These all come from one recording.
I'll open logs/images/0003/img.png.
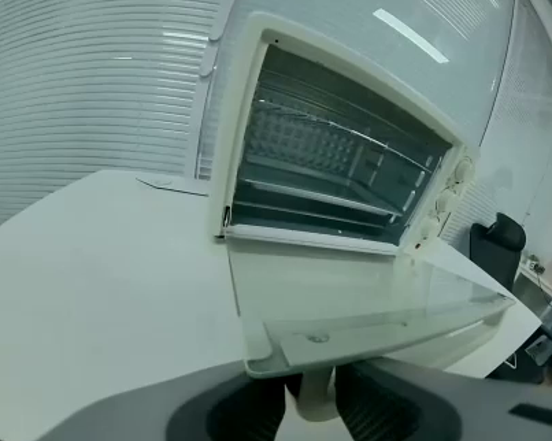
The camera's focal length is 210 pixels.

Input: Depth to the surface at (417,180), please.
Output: 33.0 centimeters
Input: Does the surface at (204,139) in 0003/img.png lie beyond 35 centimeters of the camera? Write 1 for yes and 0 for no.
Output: 1
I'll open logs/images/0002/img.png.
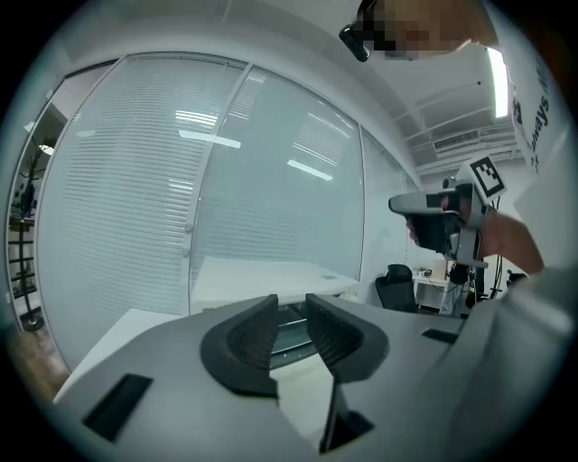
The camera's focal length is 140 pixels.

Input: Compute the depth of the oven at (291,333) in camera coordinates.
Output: 36.3 centimeters
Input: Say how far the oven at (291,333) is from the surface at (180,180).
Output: 70.8 centimeters
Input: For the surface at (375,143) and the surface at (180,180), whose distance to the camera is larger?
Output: The surface at (375,143)
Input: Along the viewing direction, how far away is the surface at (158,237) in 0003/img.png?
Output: 28.0 centimeters
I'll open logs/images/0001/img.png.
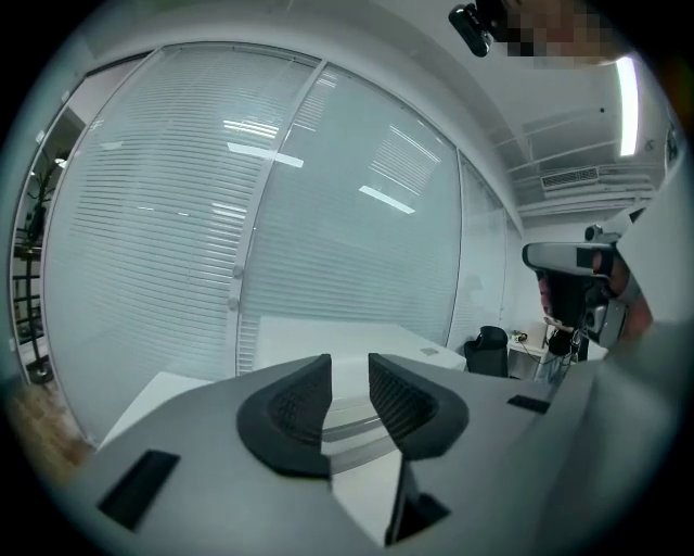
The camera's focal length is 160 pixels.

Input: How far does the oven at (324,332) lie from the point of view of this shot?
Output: 34.8 centimeters
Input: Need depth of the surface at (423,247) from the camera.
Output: 74.4 centimeters
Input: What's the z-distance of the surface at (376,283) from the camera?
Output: 63.4 centimeters
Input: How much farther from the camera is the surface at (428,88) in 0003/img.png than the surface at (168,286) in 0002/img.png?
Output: 13.5 centimeters
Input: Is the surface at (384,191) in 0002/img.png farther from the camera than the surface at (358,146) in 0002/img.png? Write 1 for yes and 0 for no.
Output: 1
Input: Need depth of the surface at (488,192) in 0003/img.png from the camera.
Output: 76.4 centimeters
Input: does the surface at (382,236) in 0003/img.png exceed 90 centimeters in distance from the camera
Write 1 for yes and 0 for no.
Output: 0
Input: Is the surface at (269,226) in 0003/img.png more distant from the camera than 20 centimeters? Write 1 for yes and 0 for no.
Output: 1
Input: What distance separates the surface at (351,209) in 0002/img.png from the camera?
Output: 90.5 centimeters
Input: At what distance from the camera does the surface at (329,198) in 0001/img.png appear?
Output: 54.8 centimeters
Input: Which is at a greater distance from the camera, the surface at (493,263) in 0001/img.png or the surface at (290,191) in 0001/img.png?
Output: The surface at (493,263) in 0001/img.png
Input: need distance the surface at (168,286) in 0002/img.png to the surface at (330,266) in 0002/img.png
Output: 83.4 centimeters
